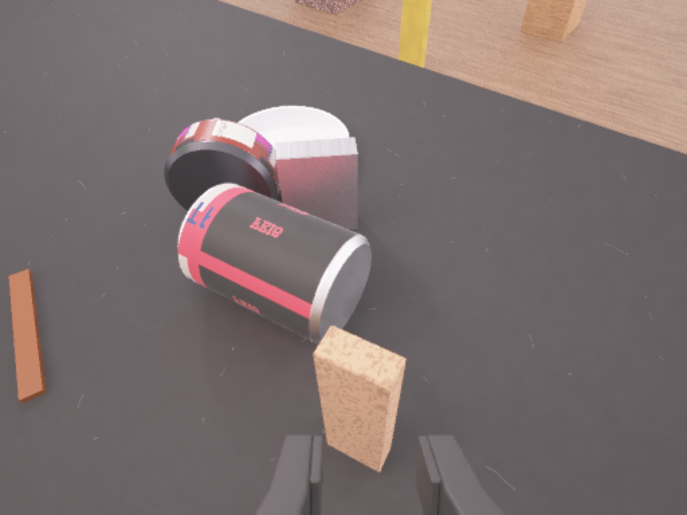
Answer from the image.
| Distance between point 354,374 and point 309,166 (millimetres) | 184 mm |
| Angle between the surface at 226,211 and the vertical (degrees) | 83° |
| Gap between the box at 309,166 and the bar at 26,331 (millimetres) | 189 mm |
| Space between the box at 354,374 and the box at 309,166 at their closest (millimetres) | 156 mm |
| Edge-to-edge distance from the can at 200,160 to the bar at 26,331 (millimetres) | 121 mm |
